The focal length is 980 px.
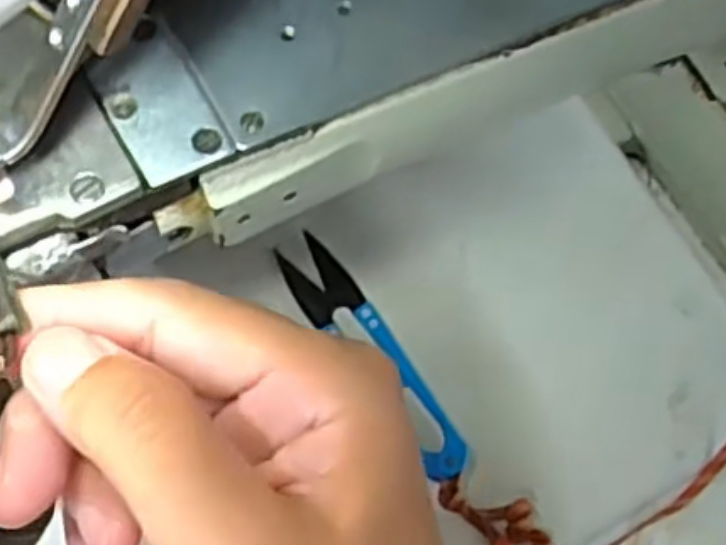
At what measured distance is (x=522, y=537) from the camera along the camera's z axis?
314 millimetres

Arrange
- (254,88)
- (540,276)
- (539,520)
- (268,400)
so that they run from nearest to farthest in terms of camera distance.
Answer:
(268,400), (254,88), (539,520), (540,276)

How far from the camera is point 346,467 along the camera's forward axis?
0.20 meters

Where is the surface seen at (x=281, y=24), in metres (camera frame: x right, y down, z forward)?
(-0.019, -0.058, 0.234)

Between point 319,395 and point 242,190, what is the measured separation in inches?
2.18

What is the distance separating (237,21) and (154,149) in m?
0.04

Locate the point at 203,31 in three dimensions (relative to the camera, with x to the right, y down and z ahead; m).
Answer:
(-0.037, -0.056, 0.233)

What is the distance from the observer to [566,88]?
0.875 feet

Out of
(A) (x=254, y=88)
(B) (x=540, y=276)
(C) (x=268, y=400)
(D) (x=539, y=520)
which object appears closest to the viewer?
(C) (x=268, y=400)

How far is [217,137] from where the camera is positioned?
223 millimetres

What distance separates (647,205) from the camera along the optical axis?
1.213 feet

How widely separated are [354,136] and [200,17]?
45 millimetres

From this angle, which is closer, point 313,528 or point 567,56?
point 313,528

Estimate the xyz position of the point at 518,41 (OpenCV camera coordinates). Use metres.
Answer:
(0.038, -0.055, 0.239)

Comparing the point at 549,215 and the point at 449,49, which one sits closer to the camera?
the point at 449,49

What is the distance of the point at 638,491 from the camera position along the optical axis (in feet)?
1.09

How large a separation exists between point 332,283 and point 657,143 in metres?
0.14

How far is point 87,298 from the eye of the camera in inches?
8.25

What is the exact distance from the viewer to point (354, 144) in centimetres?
23.7

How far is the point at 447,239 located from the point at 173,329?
0.18 meters

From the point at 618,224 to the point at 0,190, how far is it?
0.760 feet

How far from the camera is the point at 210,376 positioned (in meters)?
0.20
